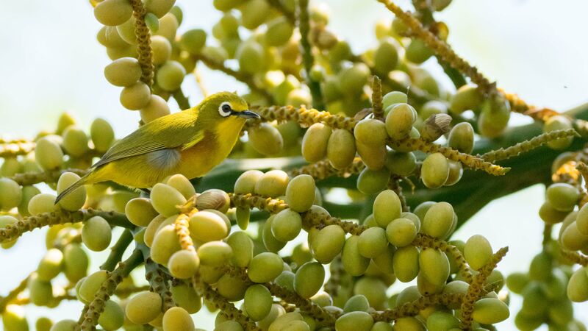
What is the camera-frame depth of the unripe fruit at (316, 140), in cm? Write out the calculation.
Edges: (320, 123), (310, 162)
Actual span across the view ≈ 2.1 cm
Apparent span = √((320 - 310)² + (162 - 123)²) = 40 px
Focal length ≈ 10500 px
Depth = focal length × actual span / apparent span = 10500 × 2.1 / 40 = 551.2 cm
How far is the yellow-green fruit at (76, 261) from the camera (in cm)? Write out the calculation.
Edges: (74, 243), (74, 283)
Actual span across the view ≈ 2.0 cm
Apparent span = 283 - 243 = 40 px
Depth = focal length × actual span / apparent span = 10500 × 2.0 / 40 = 525.0 cm
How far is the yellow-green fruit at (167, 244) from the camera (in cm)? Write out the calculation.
Edges: (166, 225), (166, 265)
Actual span across the view ≈ 2.0 cm
Apparent span = 265 - 225 = 40 px
Depth = focal length × actual span / apparent span = 10500 × 2.0 / 40 = 525.0 cm
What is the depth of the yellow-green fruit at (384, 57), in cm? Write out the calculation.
Edges: (386, 39), (386, 75)
Actual span across the view ≈ 1.9 cm
Apparent span = 75 - 39 = 36 px
Depth = focal length × actual span / apparent span = 10500 × 1.9 / 36 = 554.2 cm
